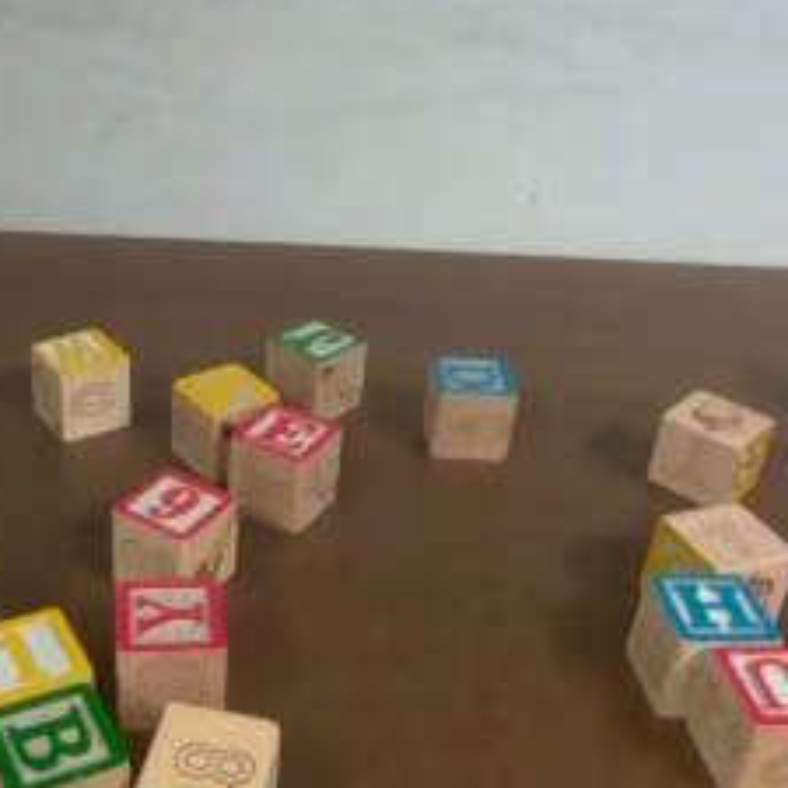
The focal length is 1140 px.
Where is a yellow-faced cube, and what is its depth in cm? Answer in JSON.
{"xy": [82, 369], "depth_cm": 43.8}
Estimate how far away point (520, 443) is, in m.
0.46
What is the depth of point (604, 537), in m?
0.41
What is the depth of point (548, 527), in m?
0.41
